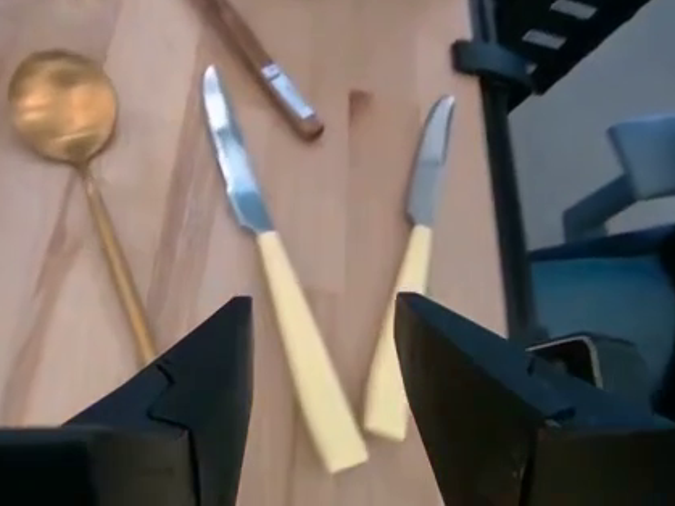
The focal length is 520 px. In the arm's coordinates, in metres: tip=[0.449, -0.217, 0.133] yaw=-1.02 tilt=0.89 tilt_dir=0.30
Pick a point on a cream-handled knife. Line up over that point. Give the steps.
Cream-handled knife: pixel (337, 439)
Spot straight below the gripper: (208, 407)
Offset right in the image ~ 0.050 m
Offset up in the image ~ -0.012 m
Image right, in the arm's axes = (cos(yaw), sin(yaw)) = (cos(-1.02), sin(-1.02)) = (0.523, -0.852)
Image up, in the arm's axes = (-sin(yaw), cos(yaw)) = (0.852, 0.523)
Move = offset right * image right + offset up * image up = 0.050 * (0.523, -0.852) + (-0.012) * (0.852, 0.523) = (0.016, -0.049) m
Target = tip + move = (0.449, -0.217) + (0.016, -0.049) = (0.465, -0.266) m
Length of the move = sqrt(0.016**2 + (-0.049)**2) = 0.052 m
Lined up before the move (within 0.02 m)? 0.052 >= 0.02, so no
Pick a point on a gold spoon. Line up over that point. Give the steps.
Gold spoon: pixel (62, 89)
Spot straight below the gripper: (208, 407)
Offset right in the image ~ -0.081 m
Offset up in the image ~ 0.131 m
Image right, in the arm's axes = (cos(yaw), sin(yaw)) = (cos(-1.02), sin(-1.02)) = (0.523, -0.852)
Image up, in the arm's axes = (-sin(yaw), cos(yaw)) = (0.852, 0.523)
Move = offset right * image right + offset up * image up = -0.081 * (0.523, -0.852) + 0.131 * (0.852, 0.523) = (0.069, 0.138) m
Target = tip + move = (0.449, -0.217) + (0.069, 0.138) = (0.518, -0.079) m
Length of the move = sqrt(0.069**2 + 0.138**2) = 0.154 m
Lined up before the move (within 0.02 m)? 0.154 >= 0.02, so no
